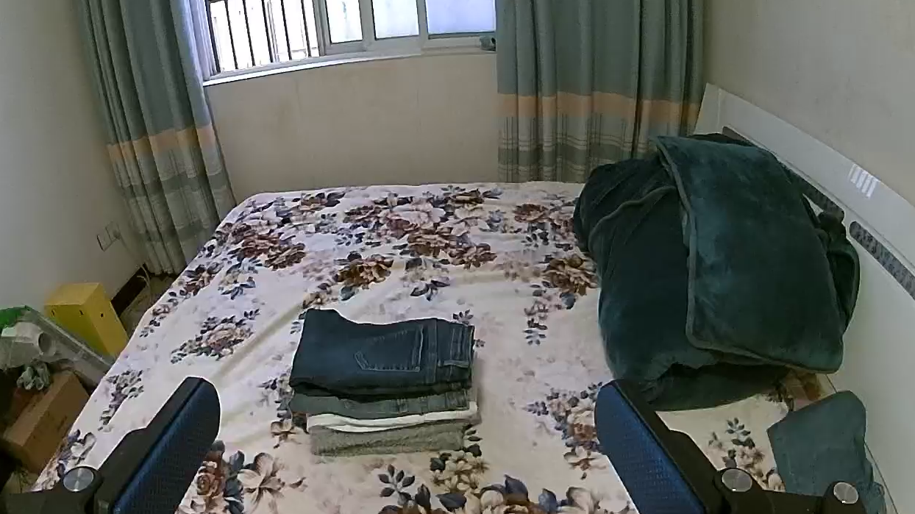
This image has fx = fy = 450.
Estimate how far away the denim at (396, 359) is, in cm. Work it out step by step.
Physical size ≈ 35.4 cm
Endpoints: (296, 351), (471, 365)
Size in pixels = √((471 - 296)² + (365 - 351)²) = 176 px
Depth = focal length × physical size / size in pixels = 450 × 35.4 / 176 = 90.5 cm
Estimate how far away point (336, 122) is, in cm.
208.0
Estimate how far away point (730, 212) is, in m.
0.842
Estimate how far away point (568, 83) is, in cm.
179.5
